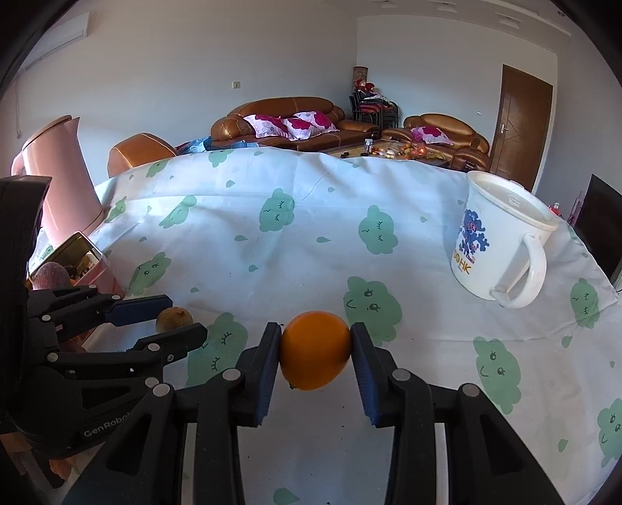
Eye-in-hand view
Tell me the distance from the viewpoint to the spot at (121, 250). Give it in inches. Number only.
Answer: 9
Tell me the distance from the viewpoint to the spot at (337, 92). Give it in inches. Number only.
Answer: 126
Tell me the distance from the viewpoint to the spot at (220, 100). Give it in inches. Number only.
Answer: 81
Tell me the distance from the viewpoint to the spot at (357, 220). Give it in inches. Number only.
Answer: 11
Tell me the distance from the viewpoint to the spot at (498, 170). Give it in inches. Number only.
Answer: 106
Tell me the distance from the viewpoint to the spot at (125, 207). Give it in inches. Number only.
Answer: 12
